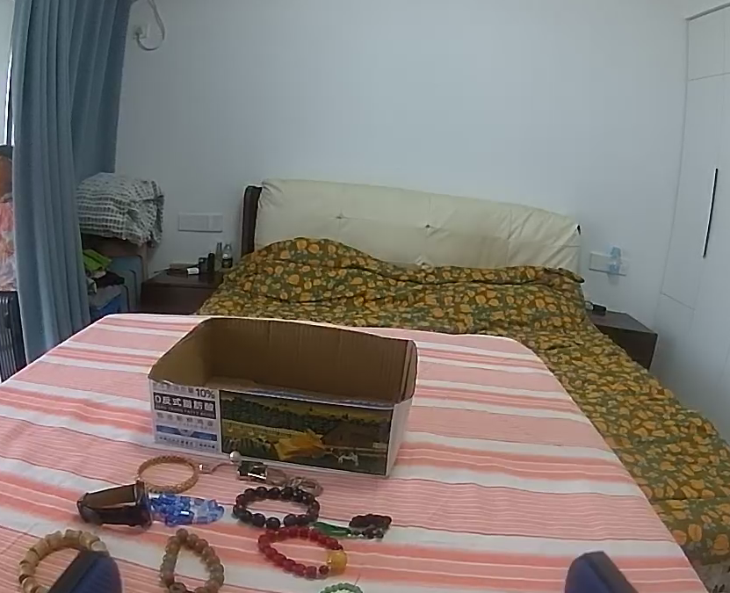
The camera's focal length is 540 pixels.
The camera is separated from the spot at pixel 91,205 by 2.41 m.
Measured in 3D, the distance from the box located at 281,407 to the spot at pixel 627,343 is 2.54 m.
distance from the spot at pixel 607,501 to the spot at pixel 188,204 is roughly 2.73 m
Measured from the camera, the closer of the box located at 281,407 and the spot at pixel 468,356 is the box located at 281,407.
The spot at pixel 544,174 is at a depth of 2.77 m.
